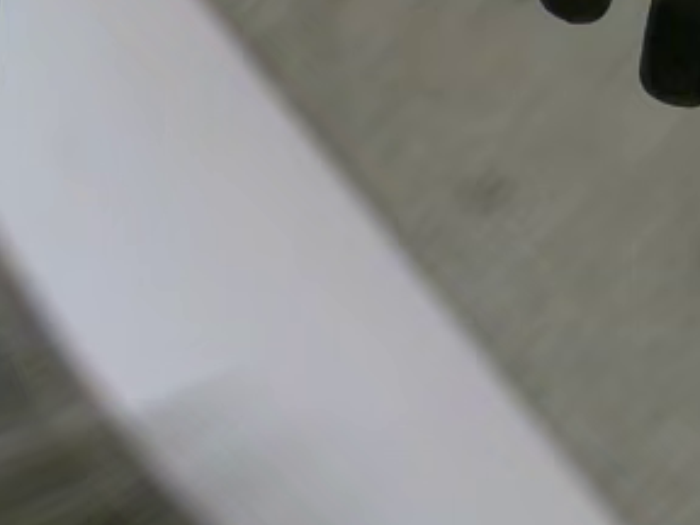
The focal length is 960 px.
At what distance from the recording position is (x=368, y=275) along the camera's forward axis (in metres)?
0.600

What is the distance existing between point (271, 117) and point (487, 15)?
0.154 metres

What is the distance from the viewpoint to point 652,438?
598 millimetres

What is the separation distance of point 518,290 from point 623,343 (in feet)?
0.247

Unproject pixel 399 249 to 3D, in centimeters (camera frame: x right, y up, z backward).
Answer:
(3.4, 0.8, -64.9)

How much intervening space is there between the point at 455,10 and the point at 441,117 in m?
0.067

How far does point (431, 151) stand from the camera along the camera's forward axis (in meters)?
0.640

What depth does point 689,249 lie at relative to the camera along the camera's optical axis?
57.7 centimetres

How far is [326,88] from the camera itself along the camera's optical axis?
668 millimetres

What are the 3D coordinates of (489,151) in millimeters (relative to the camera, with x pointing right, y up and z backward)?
(90, 70, -623)

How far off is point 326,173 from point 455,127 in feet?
0.297

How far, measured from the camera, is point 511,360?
0.631 m

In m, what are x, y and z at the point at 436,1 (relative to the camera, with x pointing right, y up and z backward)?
(0.056, 0.166, -0.628)

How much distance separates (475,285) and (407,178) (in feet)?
0.279

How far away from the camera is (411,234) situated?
25.61 inches

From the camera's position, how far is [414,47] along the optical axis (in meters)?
0.638

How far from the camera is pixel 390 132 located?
2.135 feet

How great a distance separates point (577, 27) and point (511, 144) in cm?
8.0
